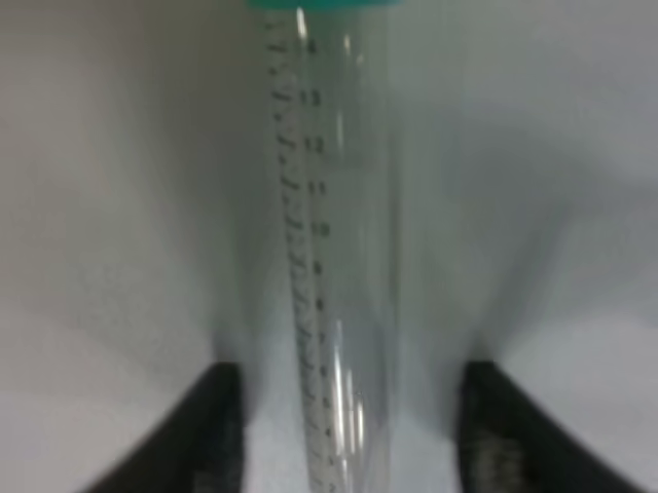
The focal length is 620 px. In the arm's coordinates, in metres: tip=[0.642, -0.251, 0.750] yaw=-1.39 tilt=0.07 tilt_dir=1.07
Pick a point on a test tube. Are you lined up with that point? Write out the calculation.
Test tube: pixel (329, 257)
Going straight down, the gripper lands at: (343, 396)
Offset right in the image ≈ -0.004 m
Offset up in the image ≈ 0.029 m
Image right, in the arm's axes = (cos(yaw), sin(yaw)) = (cos(-1.39), sin(-1.39)) = (0.180, -0.984)
Image up, in the arm's axes = (-sin(yaw), cos(yaw)) = (0.984, 0.180)
Move = offset right × image right + offset up × image up = -0.004 × (0.180, -0.984) + 0.029 × (0.984, 0.180) = (0.028, 0.009) m
Goal = tip + move = (0.642, -0.251) + (0.028, 0.009) = (0.670, -0.242) m
Distance to move = √(0.028² + 0.009²) = 0.029 m
Lined up (within 0.02 m)? 0.029 ≥ 0.02, so no
